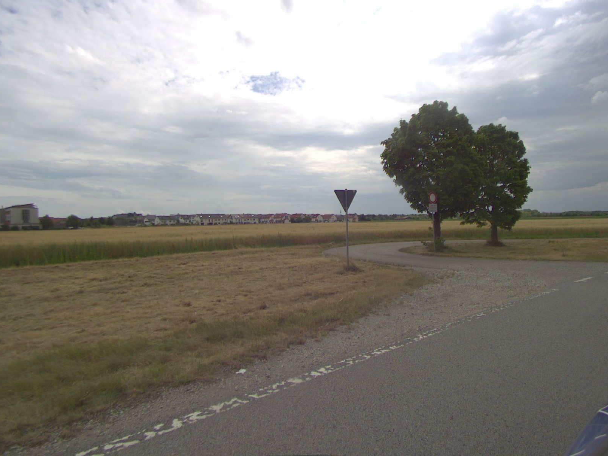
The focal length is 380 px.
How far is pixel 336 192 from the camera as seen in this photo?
12592 millimetres

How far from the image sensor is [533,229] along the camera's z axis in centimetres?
3637

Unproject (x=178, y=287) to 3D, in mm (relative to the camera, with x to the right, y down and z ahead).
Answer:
(-3269, 1497, 9828)

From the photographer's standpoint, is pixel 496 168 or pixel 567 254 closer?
pixel 567 254

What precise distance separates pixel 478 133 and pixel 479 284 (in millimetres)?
18406

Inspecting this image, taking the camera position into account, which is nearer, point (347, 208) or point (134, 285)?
point (134, 285)

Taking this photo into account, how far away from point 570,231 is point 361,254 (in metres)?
25.5

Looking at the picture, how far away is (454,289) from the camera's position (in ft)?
29.2

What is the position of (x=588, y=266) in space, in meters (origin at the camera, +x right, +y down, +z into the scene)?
(9.84, 1.29, 12.95)

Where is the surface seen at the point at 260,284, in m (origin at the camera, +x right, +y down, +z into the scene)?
(-1.14, 1.43, 9.98)

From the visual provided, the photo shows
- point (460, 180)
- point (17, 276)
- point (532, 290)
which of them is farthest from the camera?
point (460, 180)

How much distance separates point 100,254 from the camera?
18323 millimetres

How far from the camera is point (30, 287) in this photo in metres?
10.1

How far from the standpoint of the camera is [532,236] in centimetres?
3325

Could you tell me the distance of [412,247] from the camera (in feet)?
79.0

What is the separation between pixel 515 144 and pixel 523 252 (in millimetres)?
10675

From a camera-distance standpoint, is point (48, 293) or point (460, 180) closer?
point (48, 293)

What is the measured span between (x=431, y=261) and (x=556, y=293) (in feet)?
24.3

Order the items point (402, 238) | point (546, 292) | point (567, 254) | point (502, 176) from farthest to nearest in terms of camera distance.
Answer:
point (402, 238)
point (502, 176)
point (567, 254)
point (546, 292)

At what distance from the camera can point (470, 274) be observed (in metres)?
11.6

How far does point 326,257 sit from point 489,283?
342 inches

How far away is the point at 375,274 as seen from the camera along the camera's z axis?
454 inches

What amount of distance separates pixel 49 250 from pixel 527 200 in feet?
94.7
